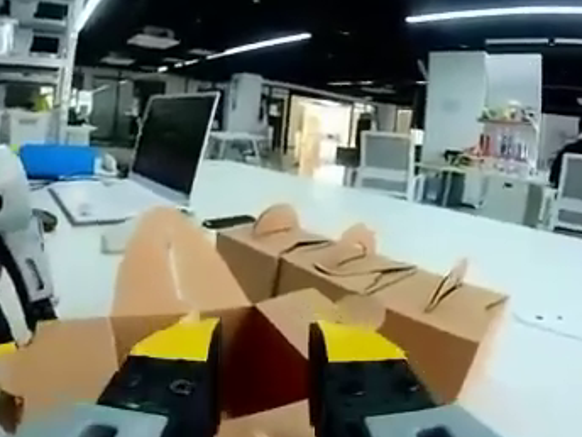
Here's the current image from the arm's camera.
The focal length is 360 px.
Input: Estimate depth: the spot at <469, 183>. Tell me briefly.
Output: Close to 4.43 m.
Input: is the laptop seen at <168, 146> closer than 0.6 m to the camera
Return a boolean.
Output: False
Input: What's the distance from my viewpoint to the spot at <317, 33>? Tell me briefly.
Output: Maybe 4.61 m.
Input: How far away from the viewer does the spot at <166, 41> sit? Tell me briefly.
Output: Roughly 4.58 m.
Input: The spot at <75, 324>: how much farther than the spot at <27, 412>? Tell me briefly.
Output: By about 0.07 m.
